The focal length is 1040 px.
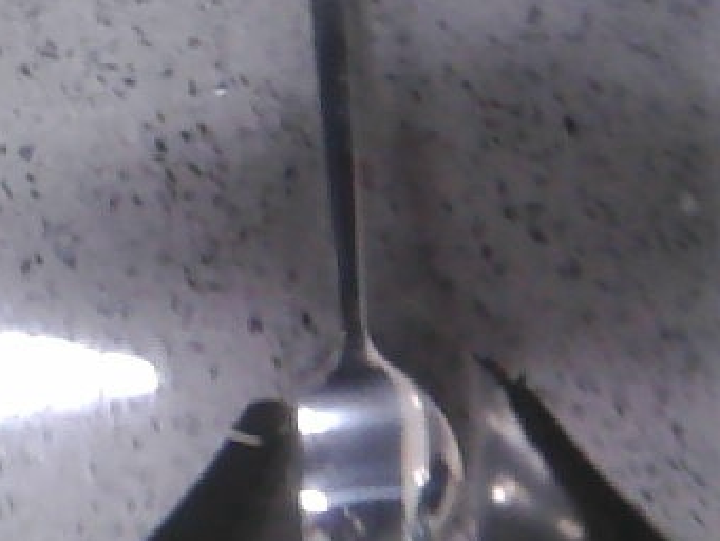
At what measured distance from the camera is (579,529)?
0.086 meters

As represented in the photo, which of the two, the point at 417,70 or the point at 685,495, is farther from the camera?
the point at 685,495

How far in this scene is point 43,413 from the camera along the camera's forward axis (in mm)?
184

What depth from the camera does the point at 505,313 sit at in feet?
0.631

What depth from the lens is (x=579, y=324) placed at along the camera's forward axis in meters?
0.195

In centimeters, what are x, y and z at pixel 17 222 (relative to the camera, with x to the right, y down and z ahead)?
(-5.8, -0.8, 17.9)

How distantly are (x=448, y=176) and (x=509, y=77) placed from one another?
2.1 cm

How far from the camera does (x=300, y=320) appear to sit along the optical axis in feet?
0.615

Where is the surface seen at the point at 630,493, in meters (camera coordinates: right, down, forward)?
(0.051, 0.042, 0.201)

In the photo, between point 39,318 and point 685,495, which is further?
point 685,495

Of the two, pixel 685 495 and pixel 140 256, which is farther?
pixel 685 495

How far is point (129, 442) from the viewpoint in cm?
18.7

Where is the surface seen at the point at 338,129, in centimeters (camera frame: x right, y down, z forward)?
(-0.4, -2.5, 18.3)

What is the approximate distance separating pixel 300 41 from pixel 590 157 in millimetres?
57

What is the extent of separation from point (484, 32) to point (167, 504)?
10.1cm

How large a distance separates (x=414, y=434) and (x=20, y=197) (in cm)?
8.1

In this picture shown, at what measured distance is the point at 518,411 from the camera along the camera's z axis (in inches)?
4.26

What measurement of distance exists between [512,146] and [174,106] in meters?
0.061

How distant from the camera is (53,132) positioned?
0.177 meters

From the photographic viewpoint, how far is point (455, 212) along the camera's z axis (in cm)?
18.8
